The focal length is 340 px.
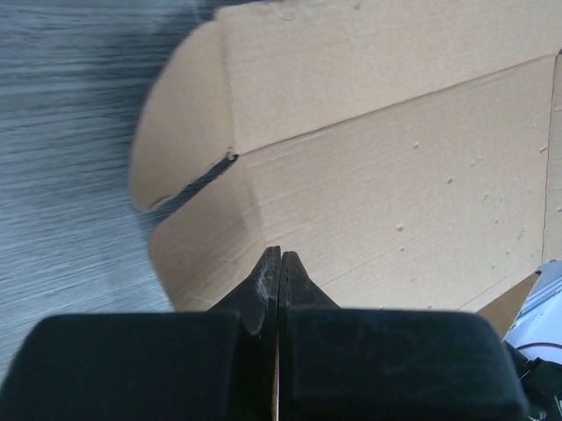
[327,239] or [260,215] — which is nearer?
[260,215]

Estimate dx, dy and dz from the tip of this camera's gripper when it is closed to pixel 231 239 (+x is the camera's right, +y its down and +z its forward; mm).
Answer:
(-22, -4, 14)

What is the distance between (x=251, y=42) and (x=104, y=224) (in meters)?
0.094

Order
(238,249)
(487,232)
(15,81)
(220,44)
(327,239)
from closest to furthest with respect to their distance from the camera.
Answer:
(15,81), (220,44), (238,249), (327,239), (487,232)

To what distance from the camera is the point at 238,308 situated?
82mm

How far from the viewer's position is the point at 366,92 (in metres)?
0.167

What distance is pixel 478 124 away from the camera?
0.218 meters

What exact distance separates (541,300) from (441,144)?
68.5cm

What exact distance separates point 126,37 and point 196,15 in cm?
2.5

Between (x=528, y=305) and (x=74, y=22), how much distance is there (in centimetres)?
81.6

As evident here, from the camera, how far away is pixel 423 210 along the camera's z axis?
0.720 ft

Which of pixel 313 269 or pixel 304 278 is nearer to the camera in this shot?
pixel 304 278

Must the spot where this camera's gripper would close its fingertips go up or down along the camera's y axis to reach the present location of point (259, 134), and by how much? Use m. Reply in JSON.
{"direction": "up", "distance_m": 0.051}

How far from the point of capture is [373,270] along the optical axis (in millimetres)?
215

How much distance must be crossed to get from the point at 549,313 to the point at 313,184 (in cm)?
89.2

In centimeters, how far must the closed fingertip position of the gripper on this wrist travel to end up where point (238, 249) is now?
2.6

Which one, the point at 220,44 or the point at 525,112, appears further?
the point at 525,112

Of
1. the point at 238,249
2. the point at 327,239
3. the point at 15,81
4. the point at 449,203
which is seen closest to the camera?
the point at 15,81

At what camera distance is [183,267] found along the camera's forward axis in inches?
6.23

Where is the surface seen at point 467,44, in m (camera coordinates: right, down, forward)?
(0.102, -0.092, 0.187)

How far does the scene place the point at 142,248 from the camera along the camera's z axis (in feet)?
0.517

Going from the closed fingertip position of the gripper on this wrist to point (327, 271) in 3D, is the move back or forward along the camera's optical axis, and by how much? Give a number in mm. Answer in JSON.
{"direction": "forward", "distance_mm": 48}

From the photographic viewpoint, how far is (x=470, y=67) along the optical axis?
0.644 ft

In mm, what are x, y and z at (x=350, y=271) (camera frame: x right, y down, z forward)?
(42, 36, 206)

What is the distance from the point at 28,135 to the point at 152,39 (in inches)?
2.03

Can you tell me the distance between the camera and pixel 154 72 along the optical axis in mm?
121

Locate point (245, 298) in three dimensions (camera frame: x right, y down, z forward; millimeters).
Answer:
(-9, 22, 89)
